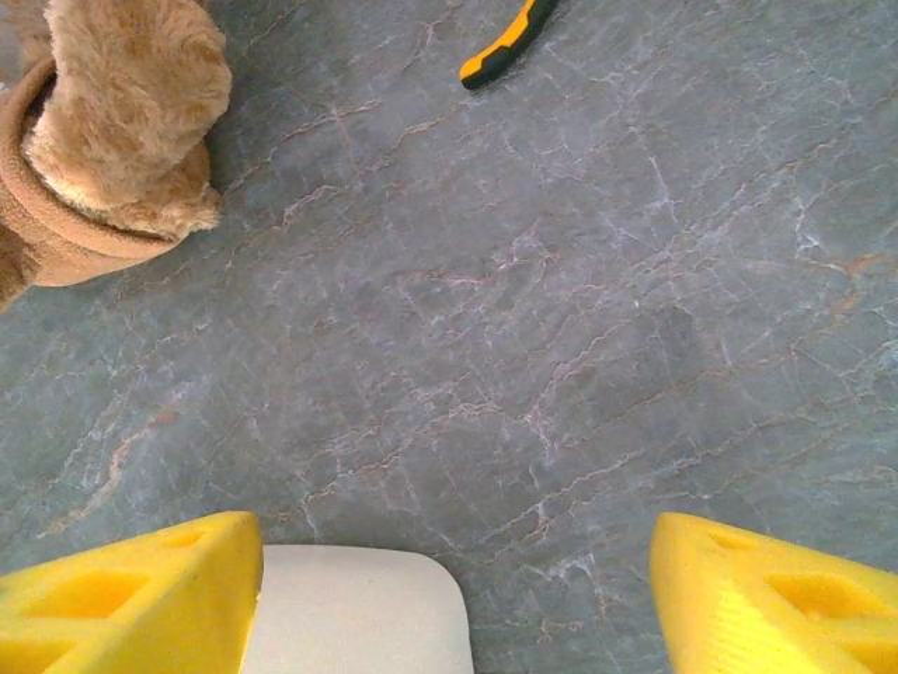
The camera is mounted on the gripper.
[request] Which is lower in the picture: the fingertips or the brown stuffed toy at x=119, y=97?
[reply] the fingertips
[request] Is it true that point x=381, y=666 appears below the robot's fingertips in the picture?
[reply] yes
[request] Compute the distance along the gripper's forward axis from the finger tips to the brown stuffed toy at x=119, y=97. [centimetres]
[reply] 16.6
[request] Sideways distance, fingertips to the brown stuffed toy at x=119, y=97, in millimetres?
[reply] left 133
